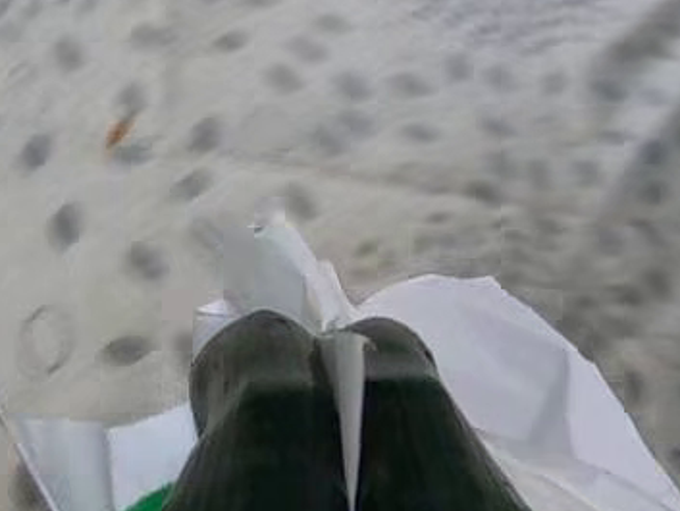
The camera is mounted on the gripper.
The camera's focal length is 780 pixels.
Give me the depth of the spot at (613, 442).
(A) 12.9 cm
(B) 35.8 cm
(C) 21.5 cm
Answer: (A) 12.9 cm
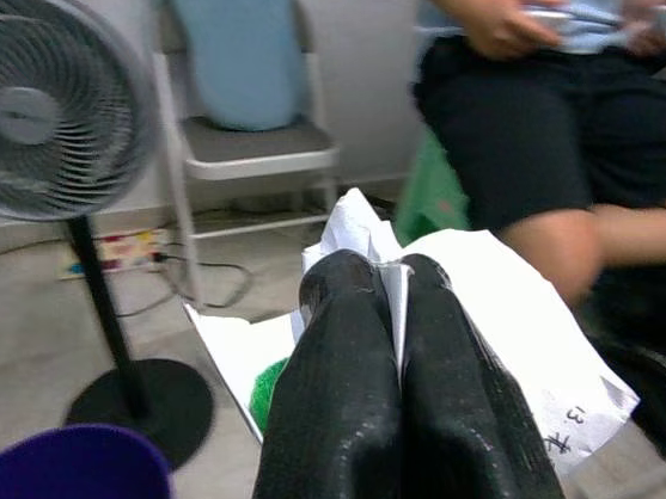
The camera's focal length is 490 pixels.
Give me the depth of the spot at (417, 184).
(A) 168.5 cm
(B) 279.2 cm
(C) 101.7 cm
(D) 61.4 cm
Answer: (C) 101.7 cm
